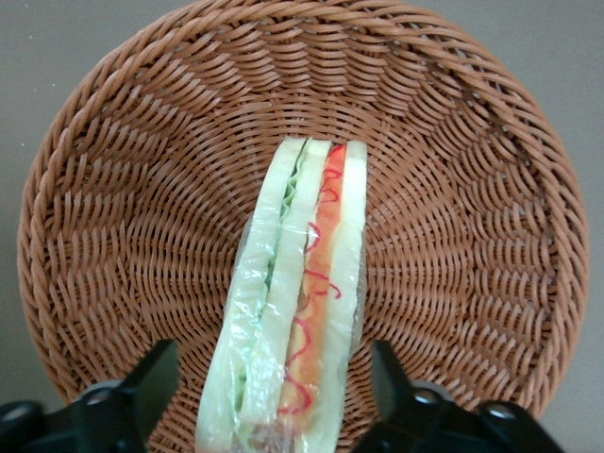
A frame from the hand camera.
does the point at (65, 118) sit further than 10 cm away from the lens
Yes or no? Yes.
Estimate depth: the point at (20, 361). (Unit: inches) Roughly 10.3 in.
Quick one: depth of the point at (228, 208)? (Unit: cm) Roughly 22.6 cm.
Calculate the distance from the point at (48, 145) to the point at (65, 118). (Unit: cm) Roughly 1.7 cm.
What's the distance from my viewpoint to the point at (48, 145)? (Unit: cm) Roughly 18.0 cm.
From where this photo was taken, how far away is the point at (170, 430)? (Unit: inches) Roughly 9.1 in.
